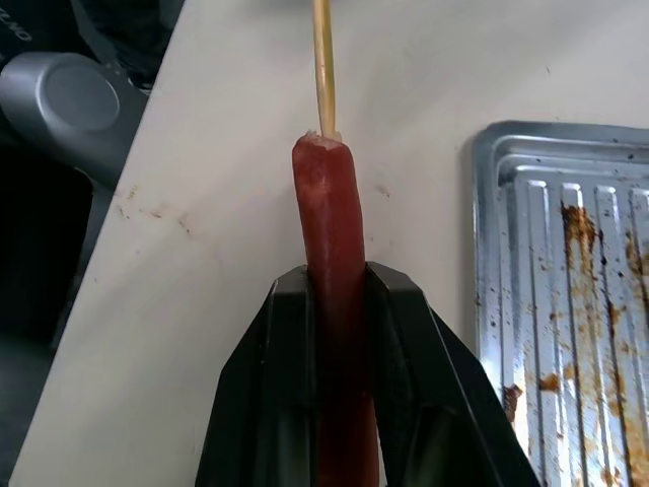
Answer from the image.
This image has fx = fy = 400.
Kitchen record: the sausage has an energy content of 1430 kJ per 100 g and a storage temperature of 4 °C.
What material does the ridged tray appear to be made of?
The ridged tray appears to be made of shiny, silver-coloured metal.
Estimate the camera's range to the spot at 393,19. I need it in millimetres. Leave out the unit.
192
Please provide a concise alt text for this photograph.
A black gripper holds a skewered sausage above a pale tabletop beside a soiled, ridged tray.
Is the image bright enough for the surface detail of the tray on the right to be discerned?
Yes, the lighting is sufficient to show the tray's ridges and stains clearly.
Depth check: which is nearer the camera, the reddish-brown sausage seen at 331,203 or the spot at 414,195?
reddish-brown sausage seen at 331,203
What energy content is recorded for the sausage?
1430 kJ per 100 g
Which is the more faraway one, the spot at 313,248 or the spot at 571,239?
spot at 571,239
